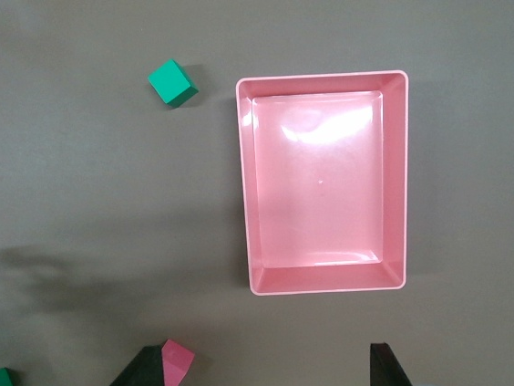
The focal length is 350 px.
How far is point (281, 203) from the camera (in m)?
0.624
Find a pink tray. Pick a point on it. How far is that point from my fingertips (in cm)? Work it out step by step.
Where the fingertips would meet: pixel (266, 349), depth: about 16.4 cm
Pink tray: pixel (397, 174), depth: about 54.5 cm
Forward = object depth - fingertip depth = 54.5 - 16.4 = 38.1 cm
Right of the fingertips: about 17.7 cm
Down from the fingertips: about -13.0 cm
Total distance = sqrt(forward^2 + right^2 + down^2) = sqrt(38.1^2 + 17.7^2 + (-13.0)^2) = 44.0 cm
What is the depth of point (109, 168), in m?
0.614
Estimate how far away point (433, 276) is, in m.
0.647
